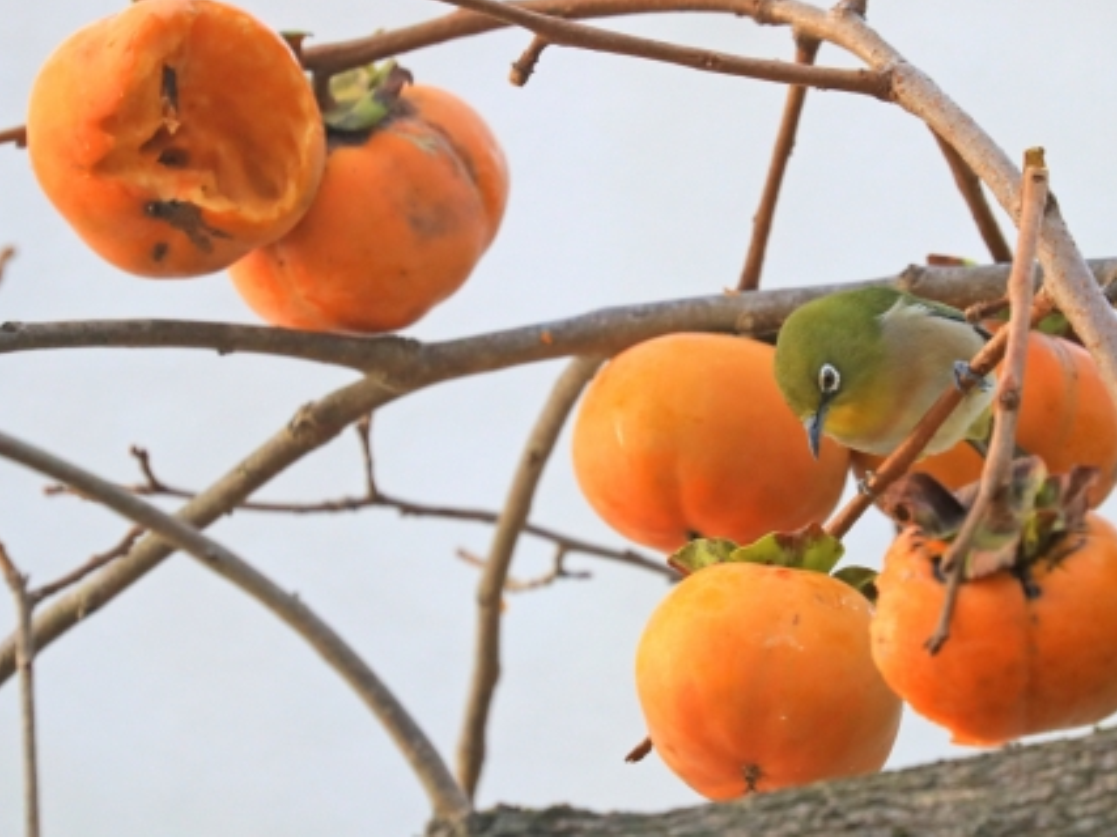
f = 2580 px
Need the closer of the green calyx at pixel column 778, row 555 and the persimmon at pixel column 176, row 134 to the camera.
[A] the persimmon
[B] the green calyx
[B] the green calyx
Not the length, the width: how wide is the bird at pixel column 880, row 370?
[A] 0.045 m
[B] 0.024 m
[A] 0.045 m
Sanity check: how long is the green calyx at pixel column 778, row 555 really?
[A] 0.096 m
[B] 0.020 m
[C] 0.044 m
[C] 0.044 m
